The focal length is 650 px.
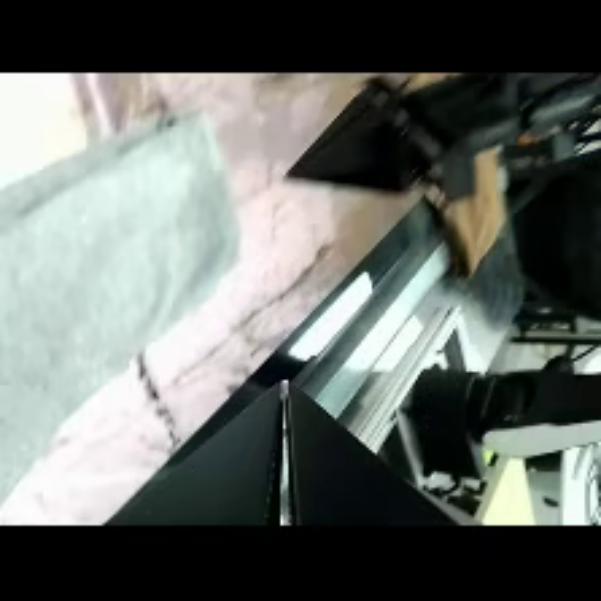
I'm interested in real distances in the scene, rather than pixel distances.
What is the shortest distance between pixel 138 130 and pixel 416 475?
552mm

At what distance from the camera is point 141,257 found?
0.481 metres

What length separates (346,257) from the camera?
28.58 inches

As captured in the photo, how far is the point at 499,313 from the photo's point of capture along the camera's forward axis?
1135 millimetres

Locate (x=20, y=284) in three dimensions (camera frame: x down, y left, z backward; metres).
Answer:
(-0.010, 0.175, -0.399)

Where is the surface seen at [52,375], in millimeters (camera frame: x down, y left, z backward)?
(50, 163, -419)

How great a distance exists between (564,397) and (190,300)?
0.424 m

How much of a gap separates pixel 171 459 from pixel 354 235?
1.139ft

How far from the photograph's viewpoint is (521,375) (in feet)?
2.525

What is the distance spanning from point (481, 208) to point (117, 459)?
0.704 m

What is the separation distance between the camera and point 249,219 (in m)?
0.586

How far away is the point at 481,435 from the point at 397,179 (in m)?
0.425

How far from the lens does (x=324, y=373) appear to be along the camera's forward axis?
0.695 meters

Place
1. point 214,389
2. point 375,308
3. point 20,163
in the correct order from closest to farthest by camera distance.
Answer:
point 20,163 → point 214,389 → point 375,308

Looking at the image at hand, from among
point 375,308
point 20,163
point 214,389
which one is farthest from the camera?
point 375,308

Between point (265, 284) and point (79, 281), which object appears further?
point (265, 284)

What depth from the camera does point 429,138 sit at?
43.6 cm

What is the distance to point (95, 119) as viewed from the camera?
44.5 centimetres

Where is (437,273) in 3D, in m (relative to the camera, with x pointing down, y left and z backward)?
(-0.038, -0.194, -0.922)

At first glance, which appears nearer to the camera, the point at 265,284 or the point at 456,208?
the point at 265,284

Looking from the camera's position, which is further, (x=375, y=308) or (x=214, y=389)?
(x=375, y=308)

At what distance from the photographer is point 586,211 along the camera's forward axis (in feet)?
5.119

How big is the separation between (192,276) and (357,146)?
17.3cm
